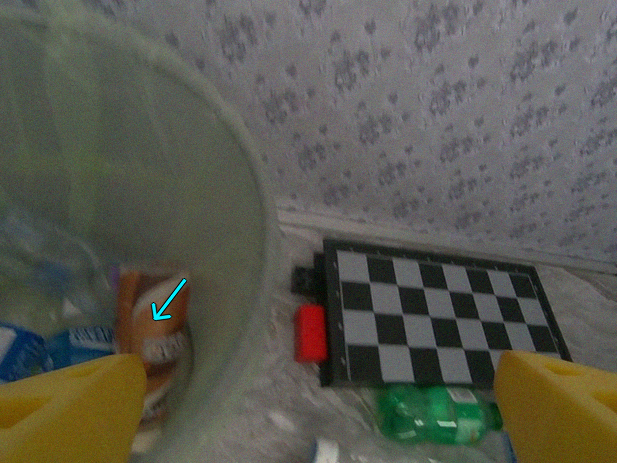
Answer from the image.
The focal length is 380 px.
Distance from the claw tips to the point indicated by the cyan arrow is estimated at 10 inches.
